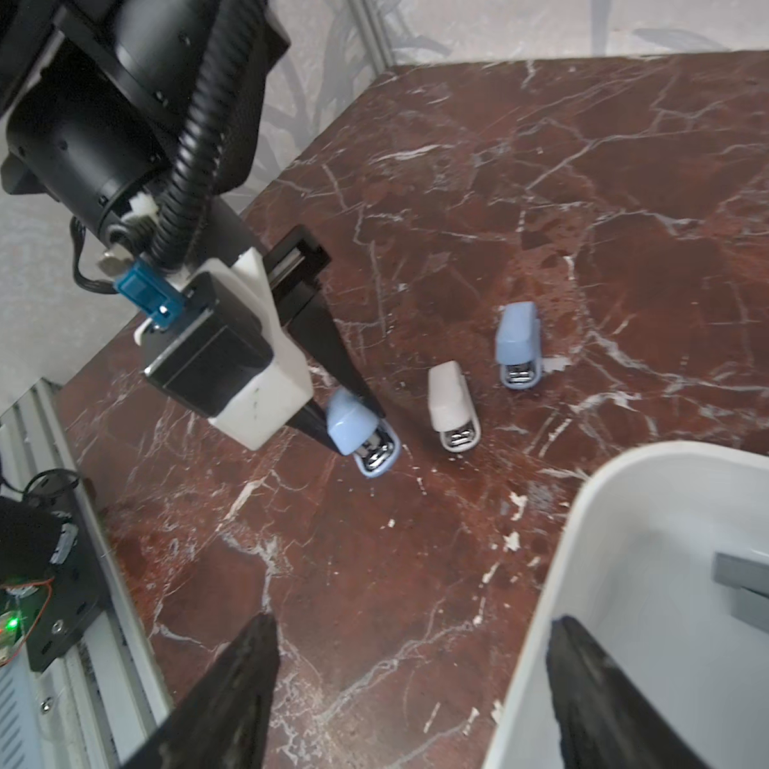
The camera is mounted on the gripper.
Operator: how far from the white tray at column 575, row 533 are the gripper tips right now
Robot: approx 12.2 centimeters
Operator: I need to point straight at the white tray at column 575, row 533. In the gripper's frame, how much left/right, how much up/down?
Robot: 7.6 centimeters to the right / 5.2 centimeters down
